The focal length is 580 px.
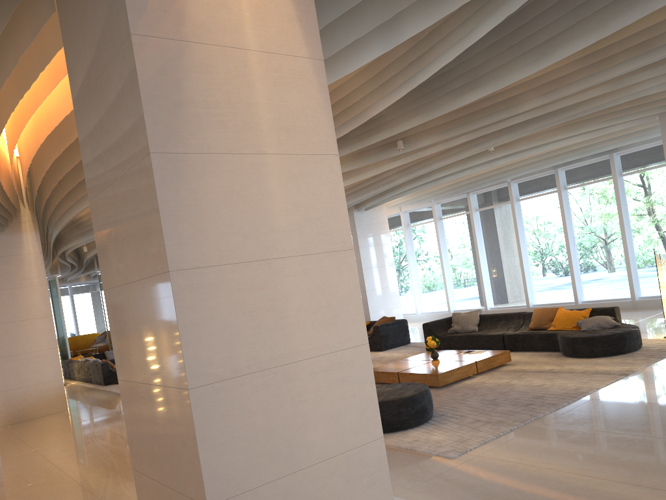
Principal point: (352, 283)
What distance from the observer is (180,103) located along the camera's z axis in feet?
10.3

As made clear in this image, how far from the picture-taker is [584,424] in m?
5.39

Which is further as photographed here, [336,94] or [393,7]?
[336,94]

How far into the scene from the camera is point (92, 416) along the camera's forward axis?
1019 cm

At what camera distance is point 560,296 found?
1452cm

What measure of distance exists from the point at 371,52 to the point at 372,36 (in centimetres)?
13

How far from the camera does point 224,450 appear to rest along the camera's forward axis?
3.11m

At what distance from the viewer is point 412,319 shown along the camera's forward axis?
18458 mm

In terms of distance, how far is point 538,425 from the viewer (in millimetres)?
5575

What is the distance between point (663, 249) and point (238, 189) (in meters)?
11.7

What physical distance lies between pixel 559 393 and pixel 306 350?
13.6 ft

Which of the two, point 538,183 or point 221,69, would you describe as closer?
point 221,69

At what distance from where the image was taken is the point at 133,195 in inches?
129

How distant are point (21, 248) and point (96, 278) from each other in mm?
17670

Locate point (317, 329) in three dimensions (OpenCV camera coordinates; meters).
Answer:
(-0.22, 0.29, 3.55)

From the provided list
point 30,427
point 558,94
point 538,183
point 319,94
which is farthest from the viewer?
point 538,183

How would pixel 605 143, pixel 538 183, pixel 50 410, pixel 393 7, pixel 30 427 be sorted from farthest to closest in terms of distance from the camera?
pixel 538 183 > pixel 605 143 > pixel 50 410 > pixel 30 427 > pixel 393 7

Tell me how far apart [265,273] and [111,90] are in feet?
4.52

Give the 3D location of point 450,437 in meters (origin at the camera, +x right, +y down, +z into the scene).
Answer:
(0.95, 1.49, 5.61)

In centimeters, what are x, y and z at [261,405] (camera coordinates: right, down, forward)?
(-52, 69, 327)

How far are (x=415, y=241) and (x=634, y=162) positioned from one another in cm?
707

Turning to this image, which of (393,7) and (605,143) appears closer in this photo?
(393,7)

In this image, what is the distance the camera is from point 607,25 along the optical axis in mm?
5242
